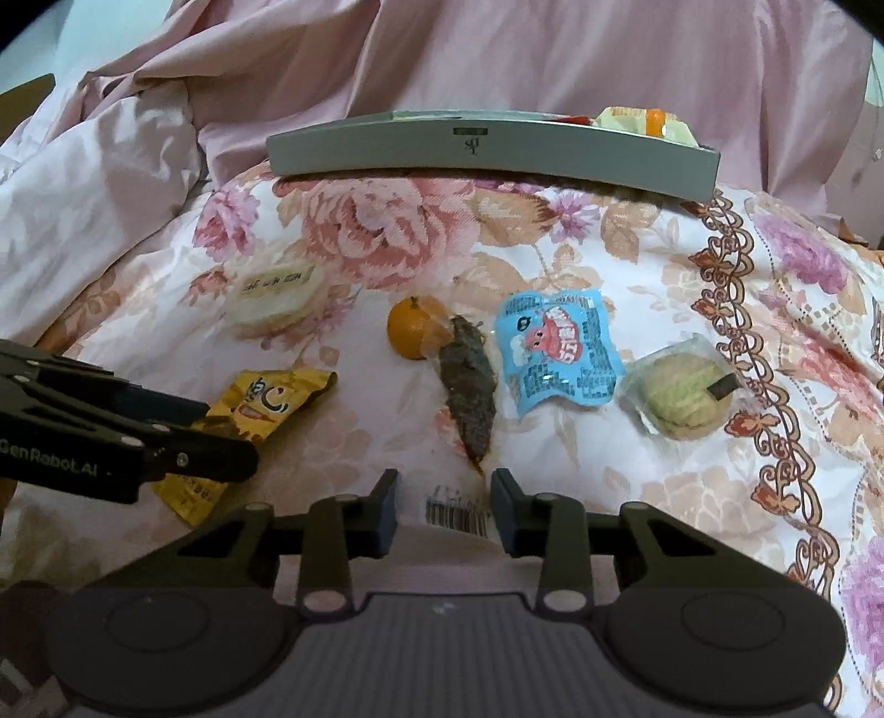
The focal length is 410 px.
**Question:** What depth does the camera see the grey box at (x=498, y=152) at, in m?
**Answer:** 0.234

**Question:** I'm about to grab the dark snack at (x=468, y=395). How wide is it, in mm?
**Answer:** 24

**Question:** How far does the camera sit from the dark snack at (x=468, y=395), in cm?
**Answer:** 18.0

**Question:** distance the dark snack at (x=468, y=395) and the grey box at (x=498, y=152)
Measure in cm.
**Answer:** 16.6

